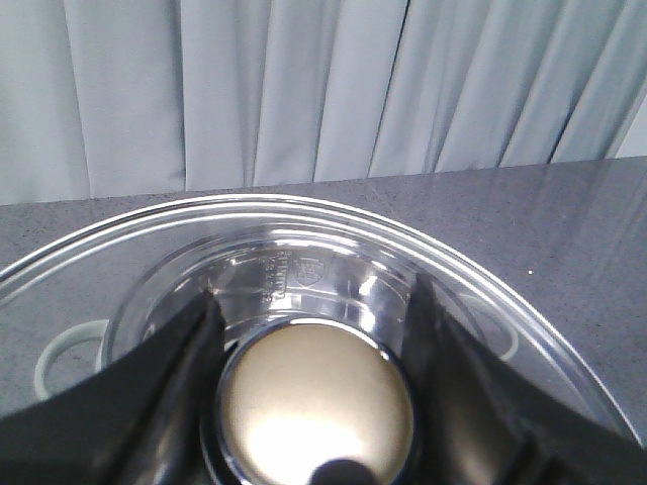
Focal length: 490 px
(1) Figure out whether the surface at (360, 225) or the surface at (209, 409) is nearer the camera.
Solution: surface at (209, 409)
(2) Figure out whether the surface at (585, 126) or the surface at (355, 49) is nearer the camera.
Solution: surface at (355, 49)
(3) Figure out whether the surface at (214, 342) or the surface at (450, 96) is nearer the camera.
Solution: surface at (214, 342)
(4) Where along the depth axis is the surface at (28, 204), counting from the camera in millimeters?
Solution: 617
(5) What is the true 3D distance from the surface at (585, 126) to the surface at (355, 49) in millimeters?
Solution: 508
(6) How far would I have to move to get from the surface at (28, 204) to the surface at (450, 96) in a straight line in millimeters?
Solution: 599
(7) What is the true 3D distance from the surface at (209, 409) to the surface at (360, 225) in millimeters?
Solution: 112
